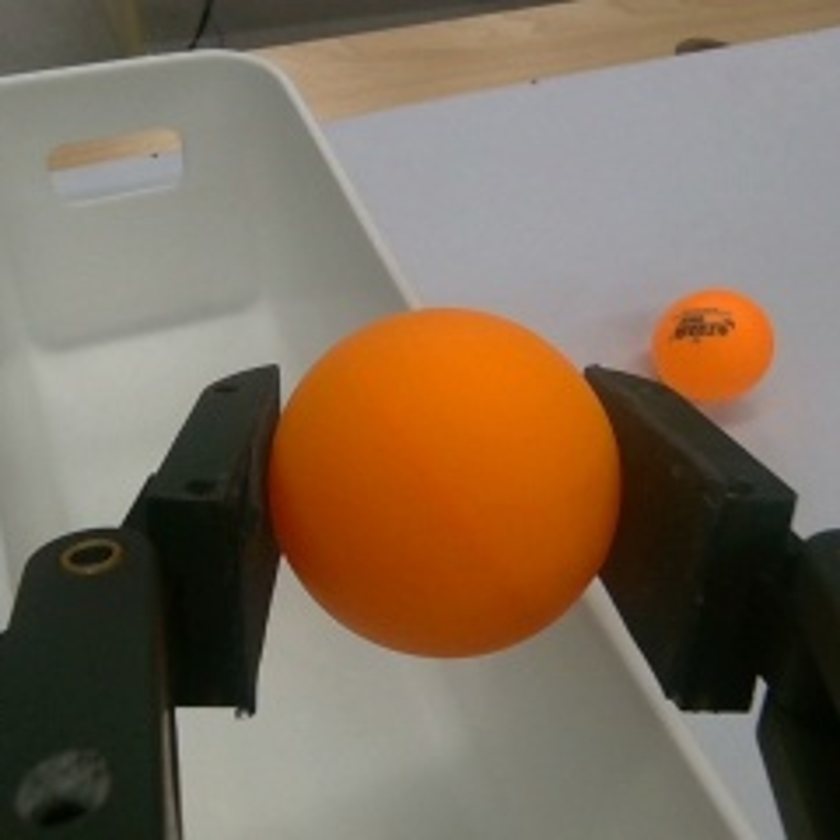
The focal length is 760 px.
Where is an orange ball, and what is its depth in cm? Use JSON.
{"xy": [442, 449], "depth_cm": 8.0}
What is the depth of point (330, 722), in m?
0.208
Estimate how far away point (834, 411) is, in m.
0.286
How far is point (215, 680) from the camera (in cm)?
8.0
